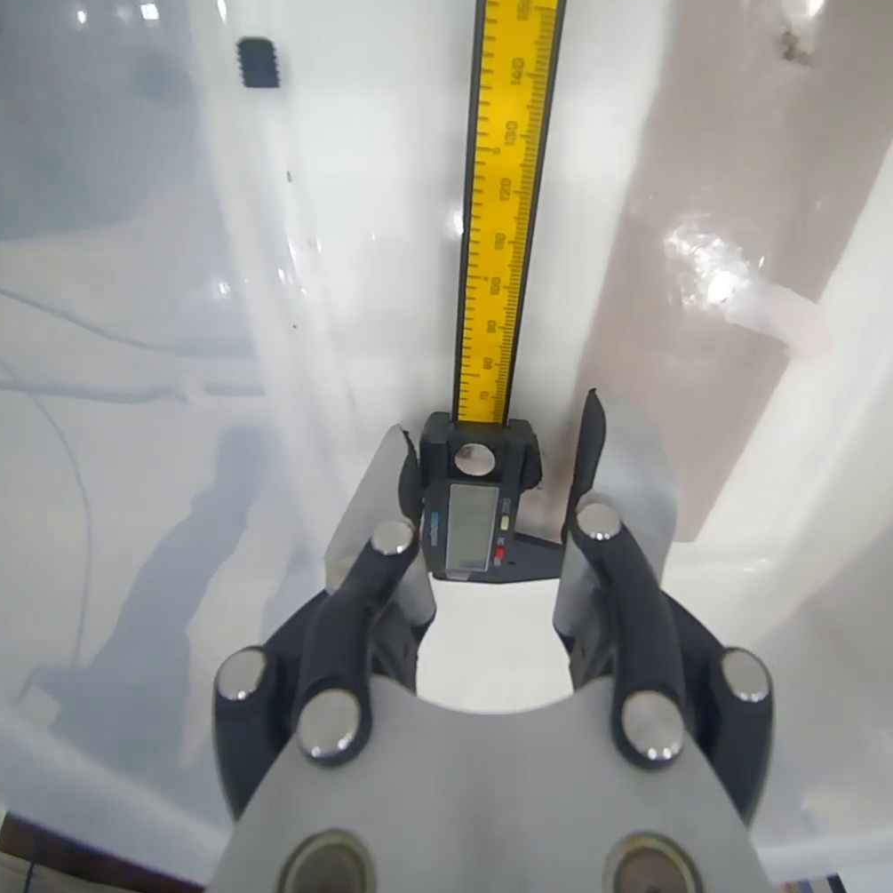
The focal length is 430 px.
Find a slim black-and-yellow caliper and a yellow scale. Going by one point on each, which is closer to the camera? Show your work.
Slim black-and-yellow caliper: at (480, 459), depth ≈ 11.3 cm
Yellow scale: at (520, 23), depth ≈ 6.9 cm
Comparison: 6.9 < 11.3
Closer: yellow scale
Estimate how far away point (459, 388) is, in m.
0.11
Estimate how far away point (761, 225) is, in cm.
9.9
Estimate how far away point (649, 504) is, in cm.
9.1
